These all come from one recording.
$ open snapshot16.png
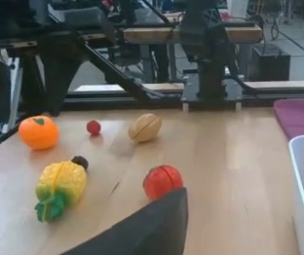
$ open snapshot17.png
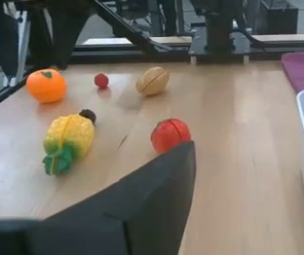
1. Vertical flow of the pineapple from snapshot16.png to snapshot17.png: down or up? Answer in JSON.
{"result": "up"}
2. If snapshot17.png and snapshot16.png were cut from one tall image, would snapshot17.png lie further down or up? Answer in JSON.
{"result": "down"}
